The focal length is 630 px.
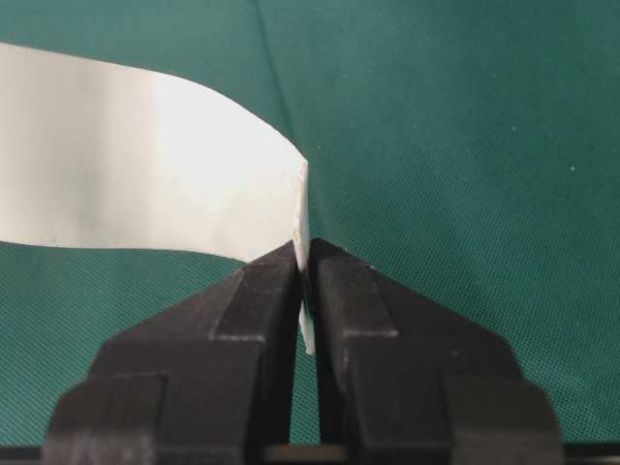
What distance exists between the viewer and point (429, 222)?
25.2 centimetres

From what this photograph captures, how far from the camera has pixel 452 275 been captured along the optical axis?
0.789 ft

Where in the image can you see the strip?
[146, 174]

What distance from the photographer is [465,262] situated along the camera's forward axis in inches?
9.59

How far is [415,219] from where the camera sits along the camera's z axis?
0.252 metres

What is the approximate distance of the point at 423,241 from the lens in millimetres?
247
